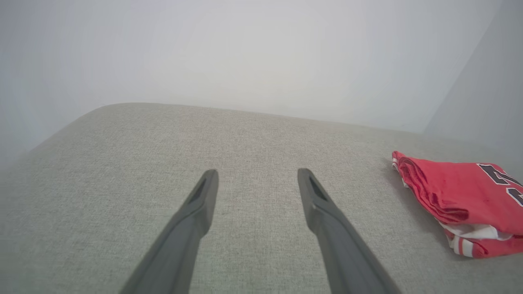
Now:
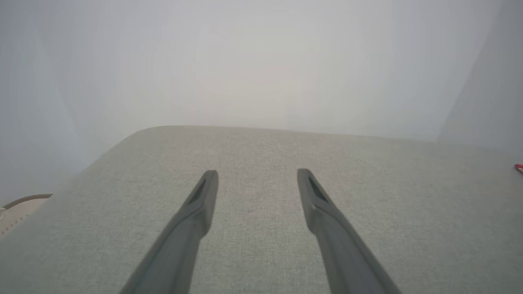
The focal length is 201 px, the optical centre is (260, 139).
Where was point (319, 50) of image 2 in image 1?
[313, 26]
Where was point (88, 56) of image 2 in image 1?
[40, 14]
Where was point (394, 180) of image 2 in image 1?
[389, 177]
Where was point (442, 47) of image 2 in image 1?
[441, 34]
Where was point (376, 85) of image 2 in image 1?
[370, 70]
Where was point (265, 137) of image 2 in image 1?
[248, 122]
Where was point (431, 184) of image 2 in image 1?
hidden
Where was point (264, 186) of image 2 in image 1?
[244, 182]
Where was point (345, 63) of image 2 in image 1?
[340, 44]
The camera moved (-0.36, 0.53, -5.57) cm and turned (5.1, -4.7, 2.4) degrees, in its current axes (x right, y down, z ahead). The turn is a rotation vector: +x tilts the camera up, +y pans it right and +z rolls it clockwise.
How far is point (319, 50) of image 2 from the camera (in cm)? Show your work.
In image 1: (313, 26)
Lens distortion: small
With the camera's turn undone = (313, 26) rotated by (-5.1, 4.7, -2.4) degrees = (324, 44)
Parallax in y = 44 - 50 = -6 px, too small to triangulate
Depth by eye ~ 61.4 cm
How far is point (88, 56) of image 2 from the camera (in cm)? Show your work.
In image 1: (40, 14)
Lens distortion: too large to triangulate
Depth by eye ~ 62.7 cm
